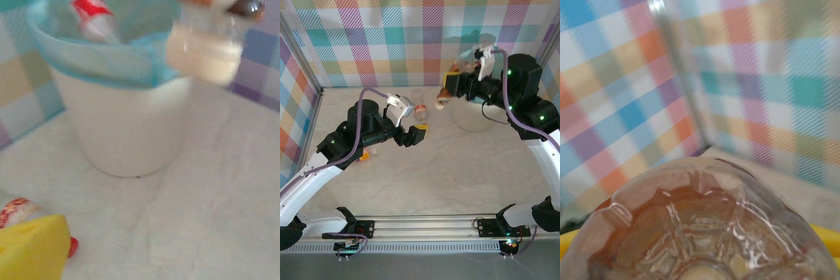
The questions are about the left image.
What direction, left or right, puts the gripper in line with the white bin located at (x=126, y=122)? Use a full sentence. With respect to the fingers, the white bin located at (x=126, y=122) is located on the left.
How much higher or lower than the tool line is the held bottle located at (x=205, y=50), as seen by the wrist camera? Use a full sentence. According to the wrist camera, the held bottle located at (x=205, y=50) sits relative to the claw's center line at 2.0 inches up.
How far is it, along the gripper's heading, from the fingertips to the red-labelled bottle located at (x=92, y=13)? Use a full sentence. Measured along the approach axis, the fingertips are short of the red-labelled bottle located at (x=92, y=13) by 15.6 inches.
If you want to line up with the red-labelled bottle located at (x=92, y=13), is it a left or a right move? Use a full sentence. Measured against the claw, the red-labelled bottle located at (x=92, y=13) lies left.
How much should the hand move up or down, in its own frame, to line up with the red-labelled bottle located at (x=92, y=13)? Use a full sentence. Relative to where the jaws point in the wrist view, the red-labelled bottle located at (x=92, y=13) is 1.6 inches up.
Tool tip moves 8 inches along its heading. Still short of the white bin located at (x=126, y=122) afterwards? yes
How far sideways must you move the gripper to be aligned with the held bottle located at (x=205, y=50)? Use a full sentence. Laterally, the held bottle located at (x=205, y=50) lies away from the gripper tips by 0.3 inches right.
